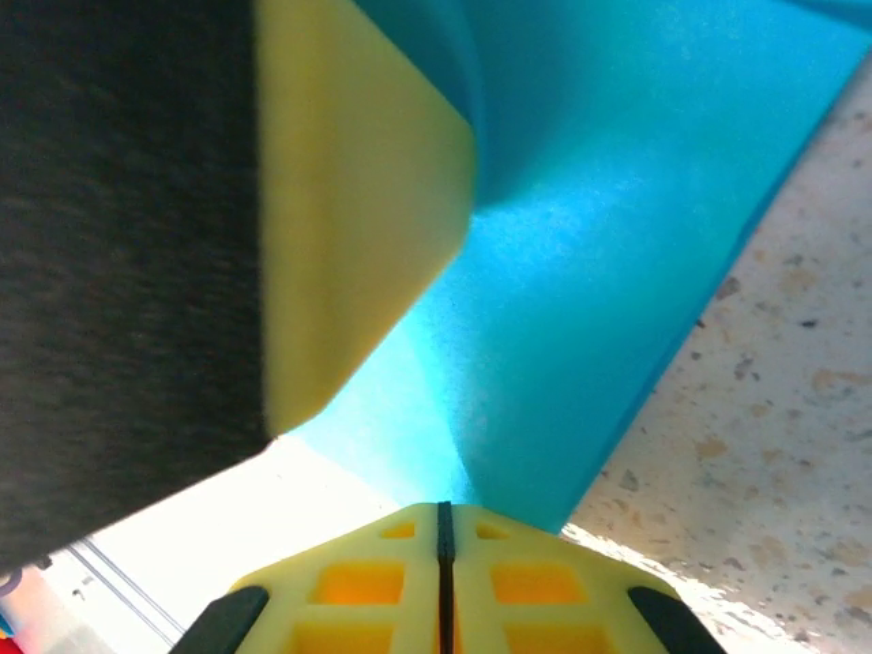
- finger-to-blue sheet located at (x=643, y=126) gap: 0.07 m
